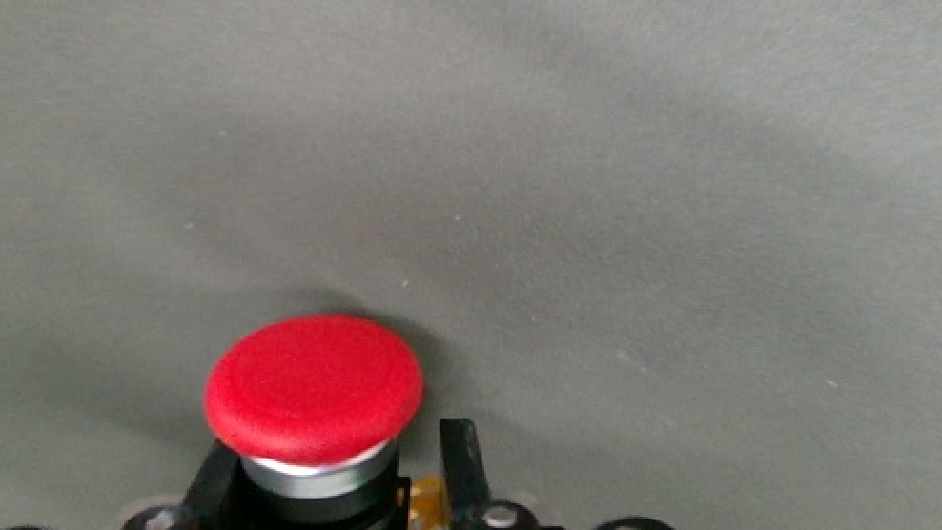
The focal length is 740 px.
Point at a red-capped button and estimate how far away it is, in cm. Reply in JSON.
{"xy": [311, 391], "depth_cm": 12.9}
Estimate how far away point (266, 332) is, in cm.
14.2
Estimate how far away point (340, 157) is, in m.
0.15
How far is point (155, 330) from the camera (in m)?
0.17
